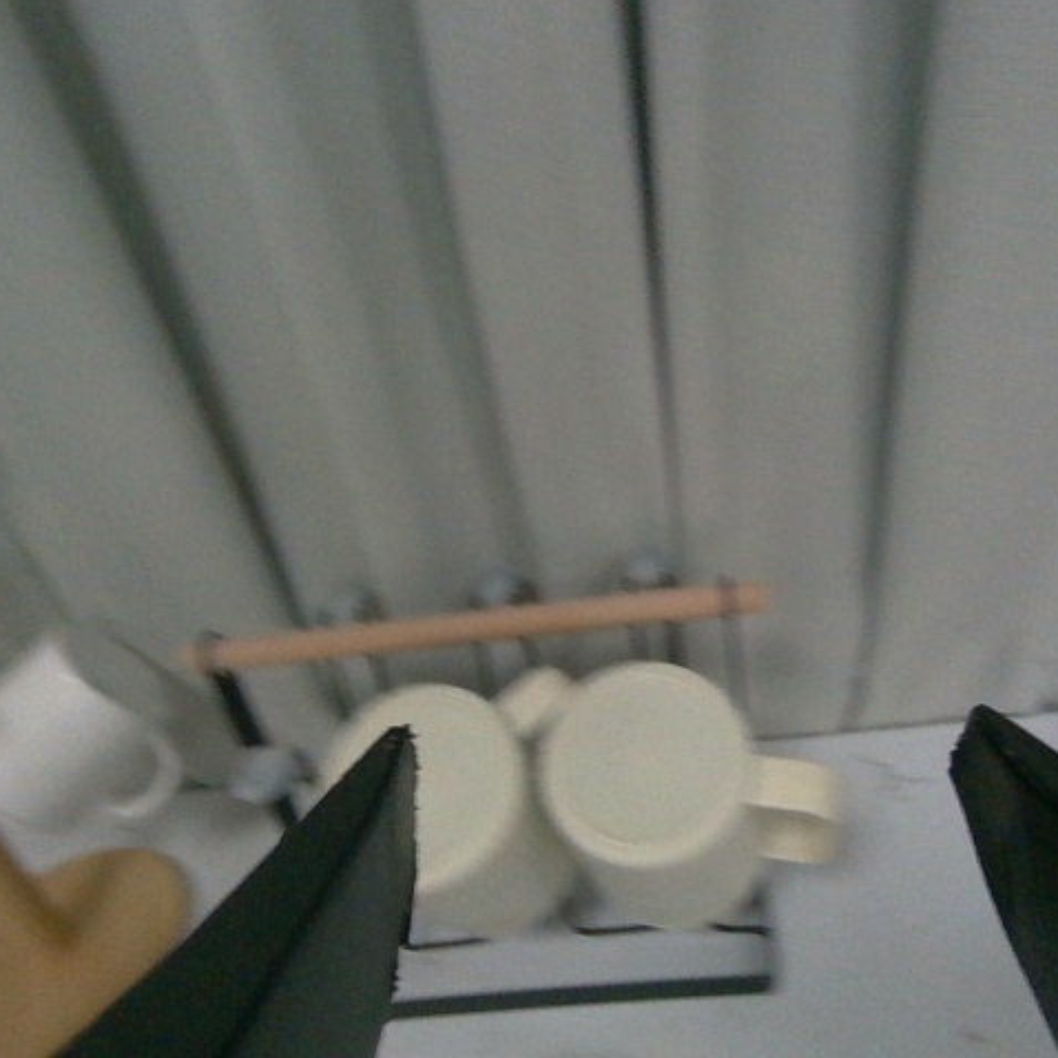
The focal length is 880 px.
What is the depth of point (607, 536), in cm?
40.7
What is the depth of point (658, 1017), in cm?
39.1
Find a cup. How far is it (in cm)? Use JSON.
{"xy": [660, 797], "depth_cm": 29.8}
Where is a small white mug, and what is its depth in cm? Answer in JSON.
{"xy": [494, 868], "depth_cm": 30.5}
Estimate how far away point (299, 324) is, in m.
0.340
